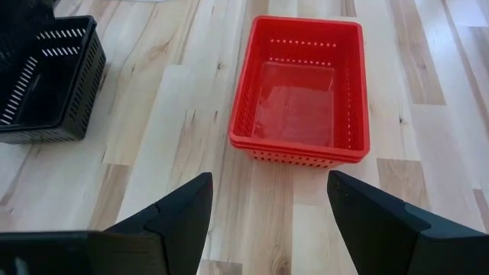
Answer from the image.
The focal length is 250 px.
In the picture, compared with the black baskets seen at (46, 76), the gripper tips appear lower.
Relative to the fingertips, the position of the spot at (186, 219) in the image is lower.
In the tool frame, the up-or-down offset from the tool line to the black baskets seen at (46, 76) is 2.3 cm up.
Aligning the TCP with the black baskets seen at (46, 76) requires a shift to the left.
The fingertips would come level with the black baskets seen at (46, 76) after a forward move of 24.0 cm.
